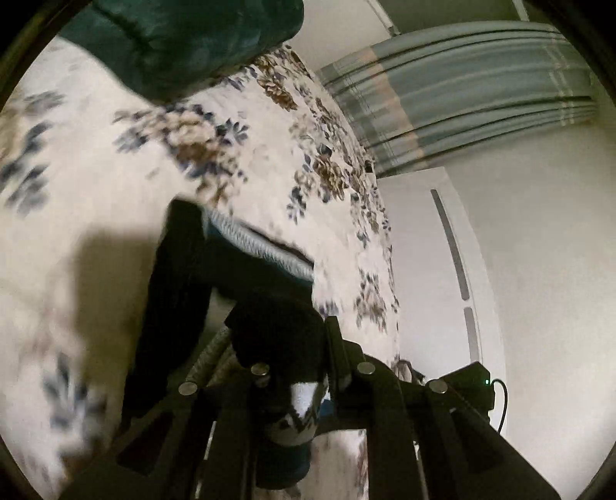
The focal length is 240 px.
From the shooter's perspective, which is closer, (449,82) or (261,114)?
(261,114)

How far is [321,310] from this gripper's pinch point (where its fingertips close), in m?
0.302

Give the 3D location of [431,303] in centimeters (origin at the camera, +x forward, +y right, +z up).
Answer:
(91.5, 52.6, -19.3)

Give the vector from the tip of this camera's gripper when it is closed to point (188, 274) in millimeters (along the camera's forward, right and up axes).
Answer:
(56, -106, 22)

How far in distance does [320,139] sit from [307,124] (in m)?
0.062

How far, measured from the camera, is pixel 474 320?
0.788 meters

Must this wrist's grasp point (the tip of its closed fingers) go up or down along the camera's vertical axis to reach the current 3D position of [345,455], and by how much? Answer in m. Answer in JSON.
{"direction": "down", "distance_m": 0.371}

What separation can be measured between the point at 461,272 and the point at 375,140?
0.886m

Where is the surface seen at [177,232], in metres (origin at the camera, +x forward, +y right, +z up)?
(0.183, -0.117, 0.024)

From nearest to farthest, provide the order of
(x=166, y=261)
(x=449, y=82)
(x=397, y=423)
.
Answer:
(x=397, y=423)
(x=166, y=261)
(x=449, y=82)

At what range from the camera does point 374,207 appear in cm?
91.3

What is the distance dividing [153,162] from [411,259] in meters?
1.081

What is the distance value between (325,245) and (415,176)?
1111 millimetres

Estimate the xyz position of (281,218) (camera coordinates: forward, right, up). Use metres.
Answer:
(0.395, -0.048, 0.070)

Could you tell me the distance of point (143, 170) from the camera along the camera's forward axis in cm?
19.5

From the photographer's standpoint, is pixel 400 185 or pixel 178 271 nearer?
pixel 178 271

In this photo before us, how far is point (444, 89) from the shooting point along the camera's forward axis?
87.6 cm

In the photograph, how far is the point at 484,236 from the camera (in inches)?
36.38

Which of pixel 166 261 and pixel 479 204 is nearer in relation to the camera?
pixel 166 261

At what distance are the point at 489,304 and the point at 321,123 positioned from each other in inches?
38.27

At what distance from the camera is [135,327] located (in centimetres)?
16.3

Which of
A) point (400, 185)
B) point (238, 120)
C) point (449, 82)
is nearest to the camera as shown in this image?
point (238, 120)

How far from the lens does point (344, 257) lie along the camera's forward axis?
56.0 cm

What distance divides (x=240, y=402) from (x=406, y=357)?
96.8 centimetres

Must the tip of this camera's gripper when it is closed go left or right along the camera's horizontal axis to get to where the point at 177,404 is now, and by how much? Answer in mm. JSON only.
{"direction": "left", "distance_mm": 42}

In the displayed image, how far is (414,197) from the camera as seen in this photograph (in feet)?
3.997

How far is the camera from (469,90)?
827 millimetres
